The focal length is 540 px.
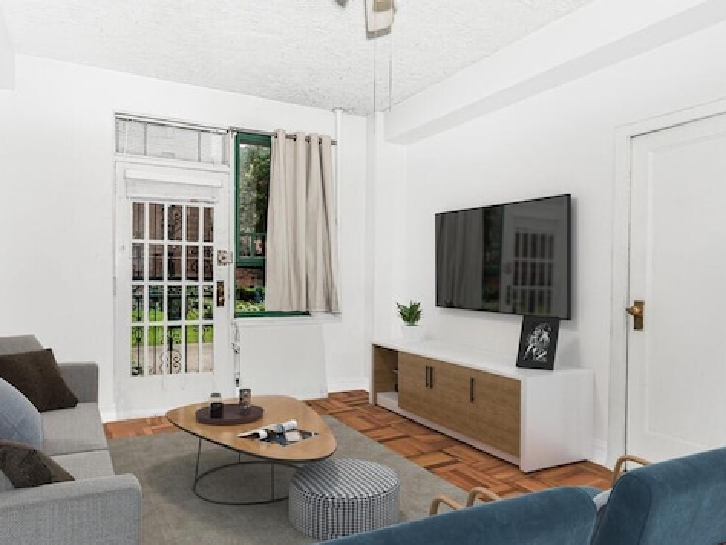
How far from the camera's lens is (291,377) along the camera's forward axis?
4.92 metres

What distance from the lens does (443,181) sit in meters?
4.92

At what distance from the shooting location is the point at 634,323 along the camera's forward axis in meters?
3.35

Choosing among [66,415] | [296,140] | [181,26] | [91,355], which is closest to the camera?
[66,415]

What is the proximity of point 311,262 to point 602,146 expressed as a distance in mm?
2543

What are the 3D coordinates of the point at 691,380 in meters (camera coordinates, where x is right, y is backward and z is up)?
(1.76, -3.08, -0.59)

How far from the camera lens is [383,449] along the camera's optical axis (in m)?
3.69

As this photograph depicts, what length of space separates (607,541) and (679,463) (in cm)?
24

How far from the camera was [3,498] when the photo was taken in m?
1.29

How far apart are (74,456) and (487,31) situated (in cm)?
343

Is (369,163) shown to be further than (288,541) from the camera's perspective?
Yes

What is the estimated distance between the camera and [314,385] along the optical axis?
505 cm

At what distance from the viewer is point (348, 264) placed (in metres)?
5.31

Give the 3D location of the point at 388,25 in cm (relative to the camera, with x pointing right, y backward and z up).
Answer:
(12, -268, 121)

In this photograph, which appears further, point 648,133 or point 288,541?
point 648,133

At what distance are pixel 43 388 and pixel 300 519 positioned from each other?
65.7 inches

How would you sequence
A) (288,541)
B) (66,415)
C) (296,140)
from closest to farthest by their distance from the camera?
(288,541)
(66,415)
(296,140)

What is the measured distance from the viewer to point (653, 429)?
327 centimetres

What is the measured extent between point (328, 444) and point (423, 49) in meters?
2.81

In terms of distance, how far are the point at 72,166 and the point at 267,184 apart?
64.7 inches

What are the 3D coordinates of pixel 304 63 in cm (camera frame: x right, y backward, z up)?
(-45, -407, 158)

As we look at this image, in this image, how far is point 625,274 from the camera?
3.39 m
